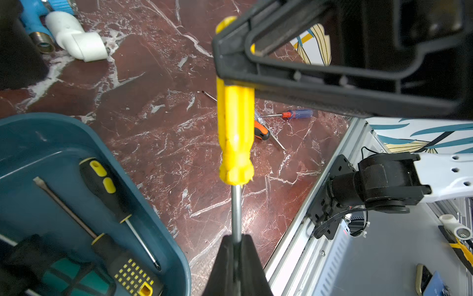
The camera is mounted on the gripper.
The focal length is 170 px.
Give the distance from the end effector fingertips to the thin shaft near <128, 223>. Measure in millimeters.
179
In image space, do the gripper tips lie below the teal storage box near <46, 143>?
yes
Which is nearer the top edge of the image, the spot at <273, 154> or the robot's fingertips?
the spot at <273, 154>
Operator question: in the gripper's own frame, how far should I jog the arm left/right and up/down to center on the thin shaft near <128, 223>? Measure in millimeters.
left: 134, then down: 85
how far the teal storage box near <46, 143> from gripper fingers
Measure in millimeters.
241
